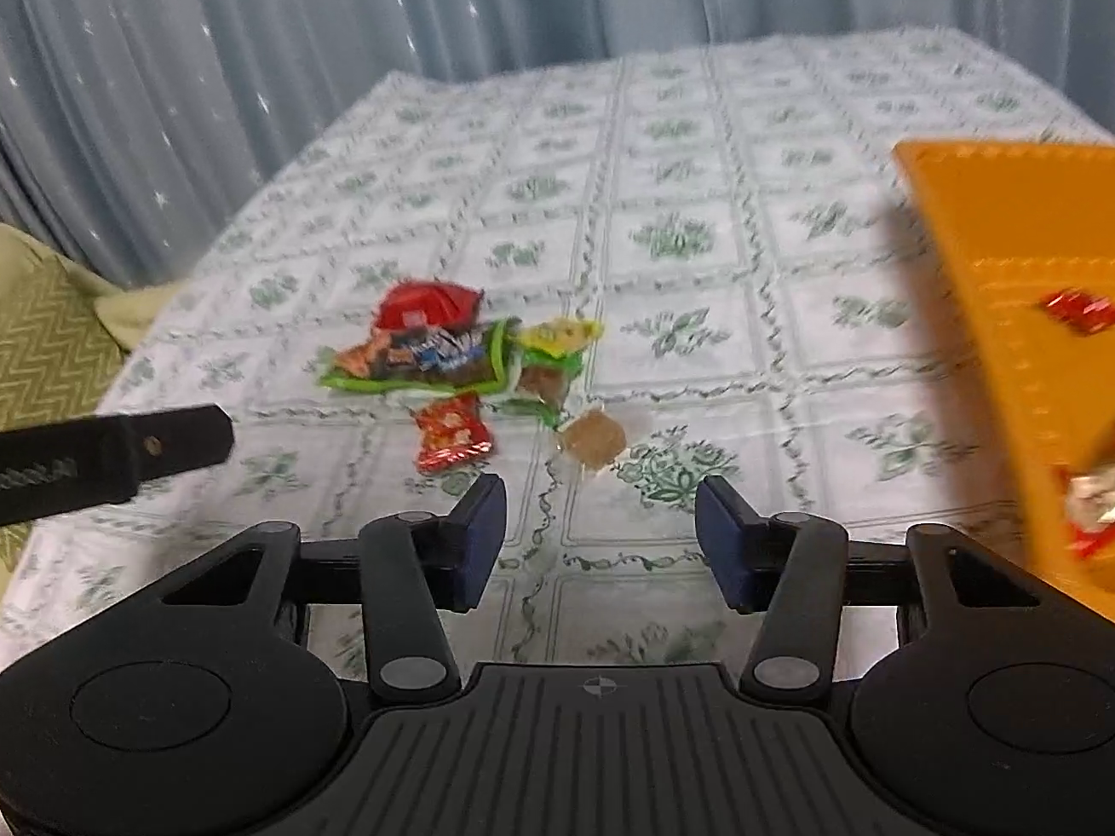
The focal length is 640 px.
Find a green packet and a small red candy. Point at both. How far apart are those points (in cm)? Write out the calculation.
Green packet: pixel (437, 360), depth ≈ 31.7 cm
Small red candy: pixel (1090, 314), depth ≈ 24.4 cm
Offset across the image ≈ 32.3 cm
Depth offset = 31.7 - 24.4 = 7.3 cm
Straight-line distance = √(offset across the image² + depth offset²) = √(32.3² + 7.3²) = 33.1 cm
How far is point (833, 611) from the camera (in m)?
0.068
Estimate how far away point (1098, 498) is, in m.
0.164
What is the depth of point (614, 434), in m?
0.274
